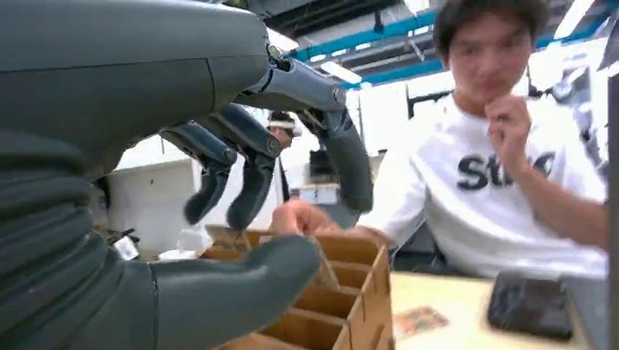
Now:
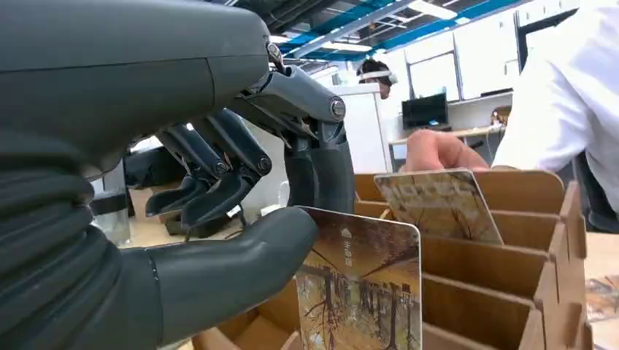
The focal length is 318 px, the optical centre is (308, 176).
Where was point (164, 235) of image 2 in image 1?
hidden
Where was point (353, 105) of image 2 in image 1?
hidden
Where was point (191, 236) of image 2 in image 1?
hidden
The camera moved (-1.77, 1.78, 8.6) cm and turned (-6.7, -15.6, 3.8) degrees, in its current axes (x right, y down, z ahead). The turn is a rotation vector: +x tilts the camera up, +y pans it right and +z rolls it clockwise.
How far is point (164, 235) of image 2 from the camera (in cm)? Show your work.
Same point in image 1: hidden, so can't triangulate
Estimated depth ≈ 67.1 cm
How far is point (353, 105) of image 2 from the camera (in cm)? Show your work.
Same point in image 1: hidden, so can't triangulate
Estimated depth ≈ 47.9 cm
